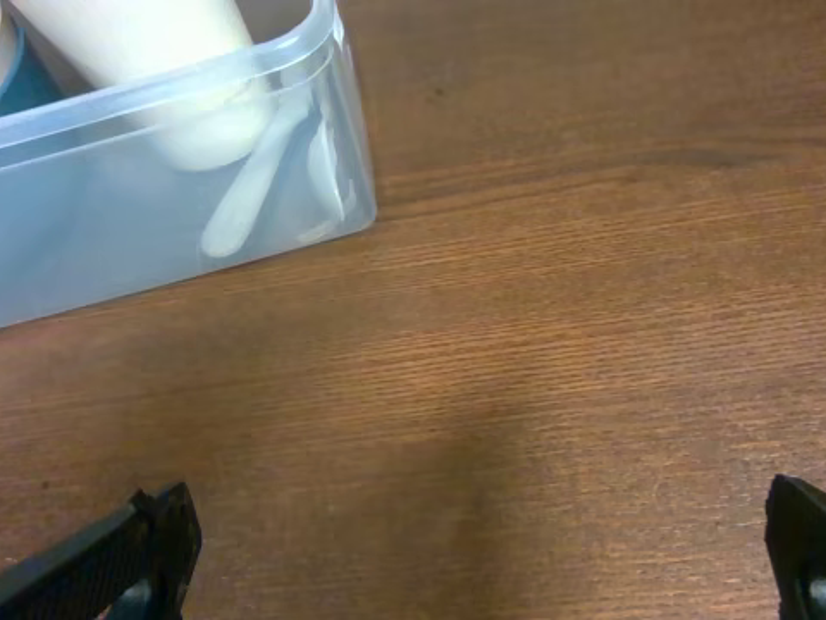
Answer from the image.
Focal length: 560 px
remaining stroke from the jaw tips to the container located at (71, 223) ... 12.4 cm
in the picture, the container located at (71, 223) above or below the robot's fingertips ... above
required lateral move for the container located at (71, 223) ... left
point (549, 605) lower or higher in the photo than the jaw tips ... lower
